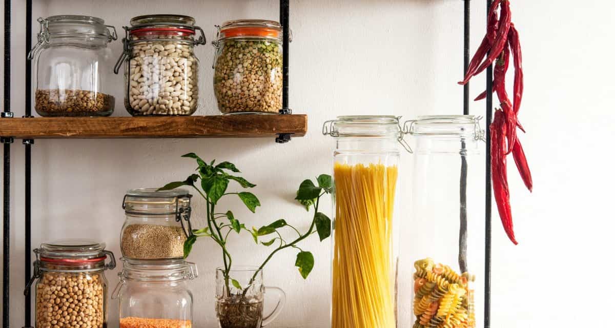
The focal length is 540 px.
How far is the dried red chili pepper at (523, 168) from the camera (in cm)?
92.2
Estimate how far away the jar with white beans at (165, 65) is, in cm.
91.0
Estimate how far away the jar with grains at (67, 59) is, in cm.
94.9
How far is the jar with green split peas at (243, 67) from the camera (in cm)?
89.6
